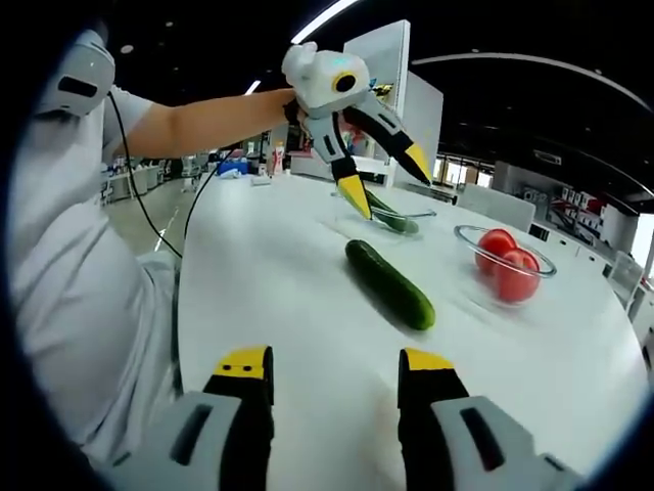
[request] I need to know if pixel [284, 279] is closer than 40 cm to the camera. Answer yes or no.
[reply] yes
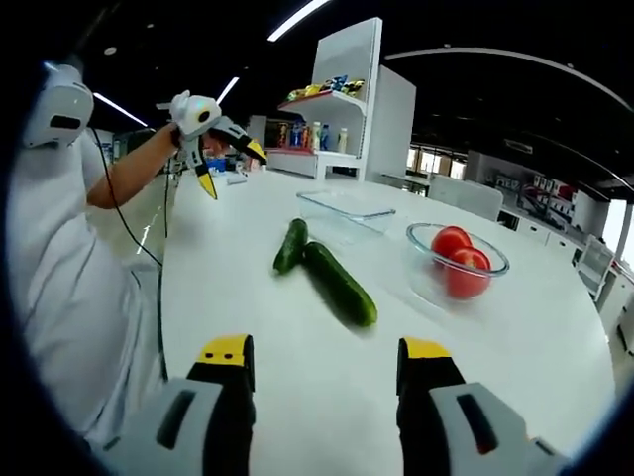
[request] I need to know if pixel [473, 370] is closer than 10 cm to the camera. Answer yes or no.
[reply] no
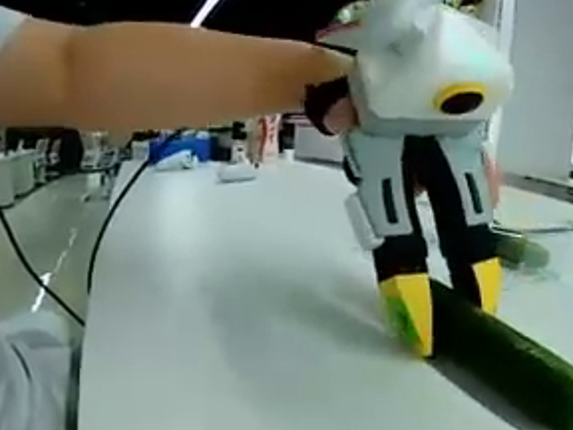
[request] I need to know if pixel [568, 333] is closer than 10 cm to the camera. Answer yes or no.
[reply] no
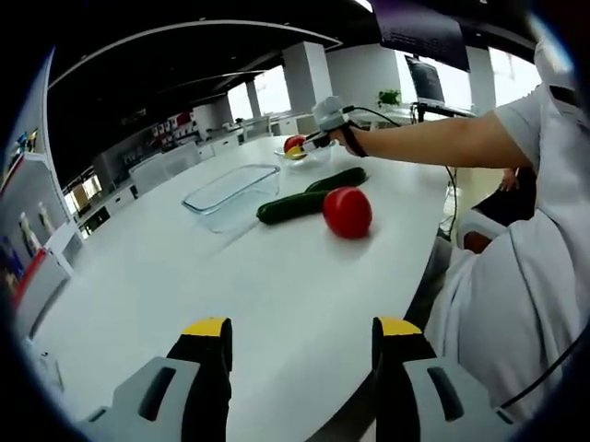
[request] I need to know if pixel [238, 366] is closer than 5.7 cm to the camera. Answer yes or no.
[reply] no
